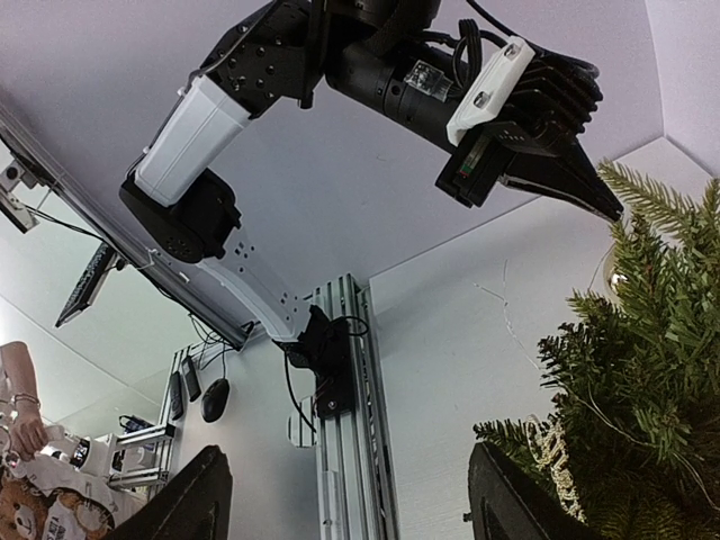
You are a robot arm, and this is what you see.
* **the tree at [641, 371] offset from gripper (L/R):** 12.1cm right
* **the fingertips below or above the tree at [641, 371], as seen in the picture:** below
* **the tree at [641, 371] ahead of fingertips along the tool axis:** 3.2cm
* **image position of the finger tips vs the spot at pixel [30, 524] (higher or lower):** higher
